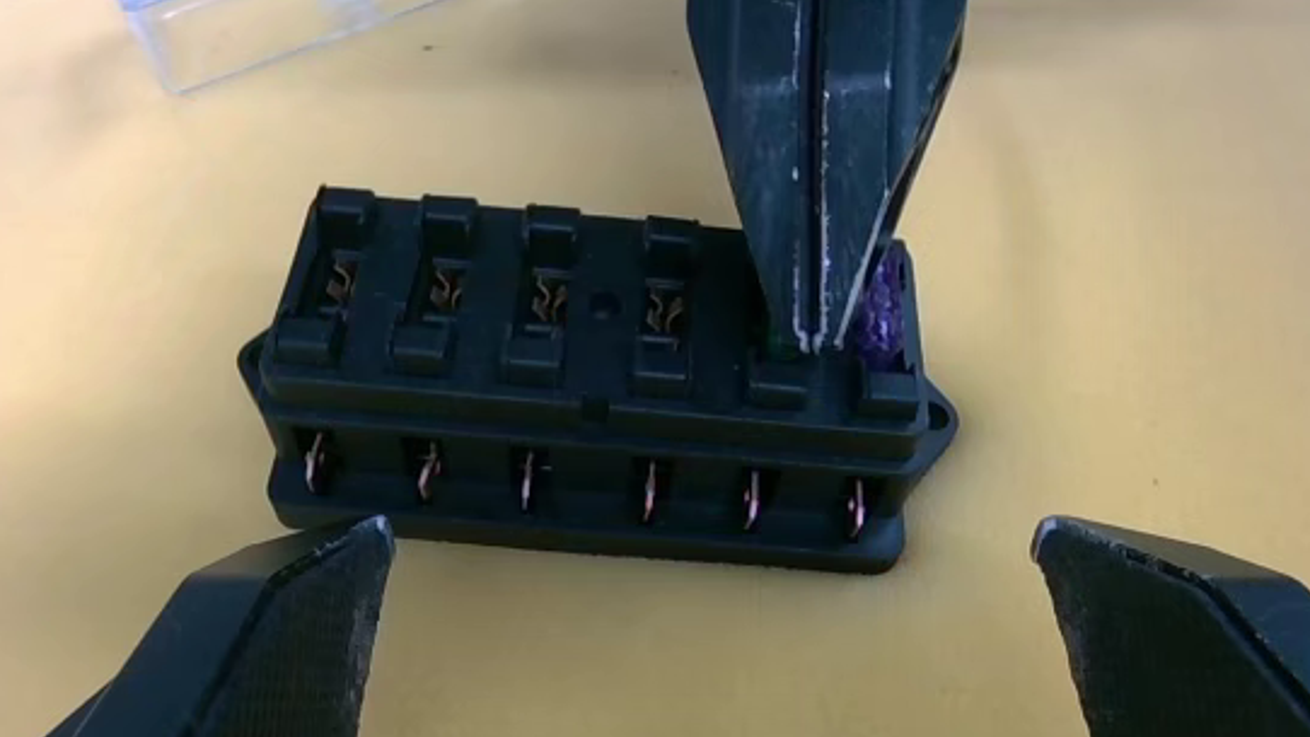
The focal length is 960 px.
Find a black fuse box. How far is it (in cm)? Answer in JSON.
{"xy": [537, 378], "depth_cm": 12.0}
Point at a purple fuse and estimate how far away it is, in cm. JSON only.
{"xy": [880, 320], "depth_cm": 12.1}
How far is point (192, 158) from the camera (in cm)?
19.5
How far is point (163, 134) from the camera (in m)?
0.20
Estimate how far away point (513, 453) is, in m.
0.13
